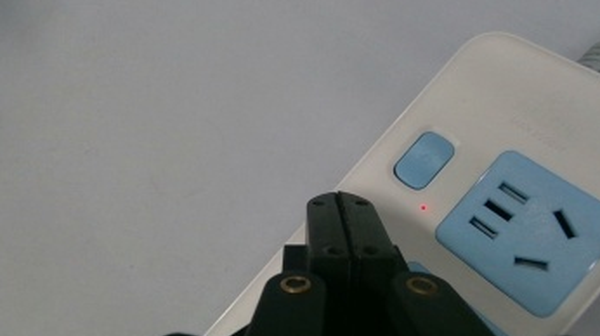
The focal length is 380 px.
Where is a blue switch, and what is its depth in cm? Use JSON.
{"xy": [425, 160], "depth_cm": 11.1}
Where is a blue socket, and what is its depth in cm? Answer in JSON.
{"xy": [531, 229], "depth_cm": 9.7}
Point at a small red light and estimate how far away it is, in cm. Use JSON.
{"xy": [423, 206], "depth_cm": 10.7}
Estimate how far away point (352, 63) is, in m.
0.159
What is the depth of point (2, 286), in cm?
18.3
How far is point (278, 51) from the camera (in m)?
0.173
